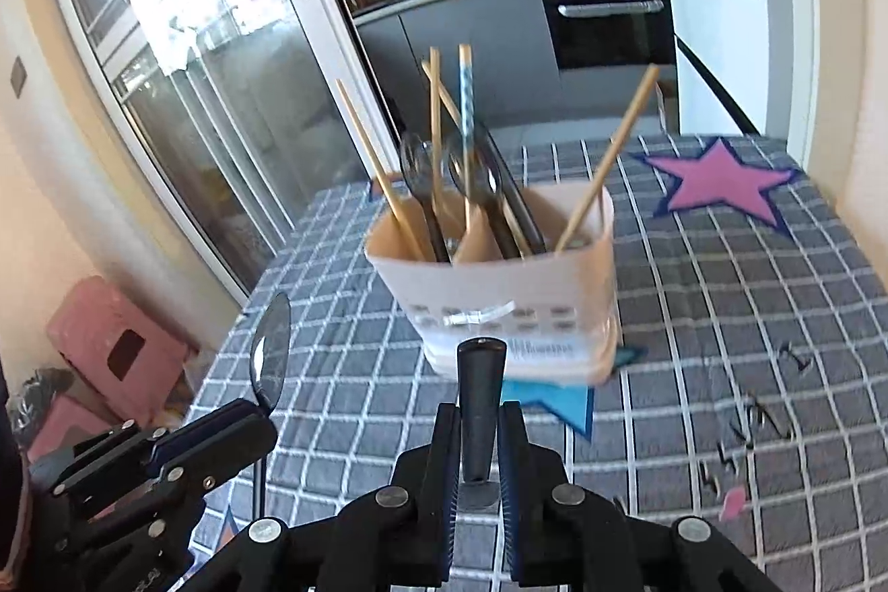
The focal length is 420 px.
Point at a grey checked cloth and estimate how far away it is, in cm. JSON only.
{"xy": [715, 322], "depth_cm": 30.2}
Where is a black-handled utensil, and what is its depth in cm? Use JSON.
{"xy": [417, 167], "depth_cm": 28.2}
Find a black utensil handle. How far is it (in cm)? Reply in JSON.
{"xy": [480, 358], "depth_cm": 12.6}
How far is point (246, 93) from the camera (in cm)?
61.6
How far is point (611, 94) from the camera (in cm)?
170.1
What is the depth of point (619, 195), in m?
0.45
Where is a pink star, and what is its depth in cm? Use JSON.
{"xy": [712, 179], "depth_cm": 42.9}
